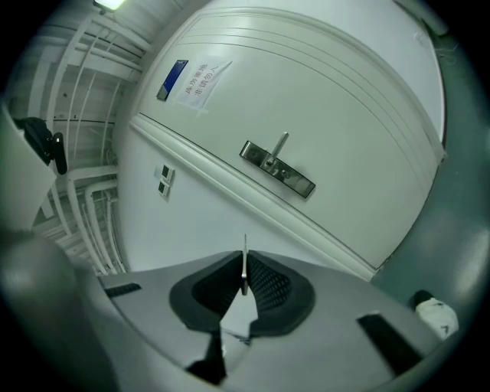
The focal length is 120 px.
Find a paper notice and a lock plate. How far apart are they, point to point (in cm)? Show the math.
Paper notice: at (193, 93), depth ≈ 44.2 cm
Lock plate: at (253, 153), depth ≈ 44.9 cm
Gap in the image plane ≈ 45.6 cm
Depth gap = 44.9 − 44.2 = 0.7 cm
Total distance = √(gap in the image plane² + depth gap²) = √(45.6² + 0.7²) = 45.6 cm
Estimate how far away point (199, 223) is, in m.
0.618
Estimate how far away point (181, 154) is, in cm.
51.9
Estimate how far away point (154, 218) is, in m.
0.728
